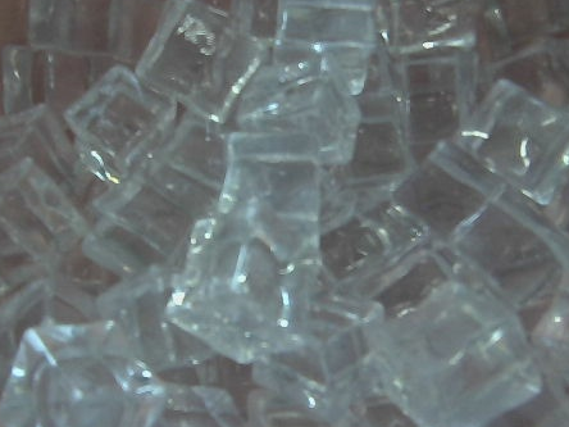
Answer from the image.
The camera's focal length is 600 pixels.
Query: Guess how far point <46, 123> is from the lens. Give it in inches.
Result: 6.5in
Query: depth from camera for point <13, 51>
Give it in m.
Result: 0.165m
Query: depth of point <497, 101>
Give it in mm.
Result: 163mm
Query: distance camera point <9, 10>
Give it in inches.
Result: 6.3in
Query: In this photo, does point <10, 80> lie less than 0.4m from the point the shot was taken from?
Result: yes
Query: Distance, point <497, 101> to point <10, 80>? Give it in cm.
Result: 13.6cm
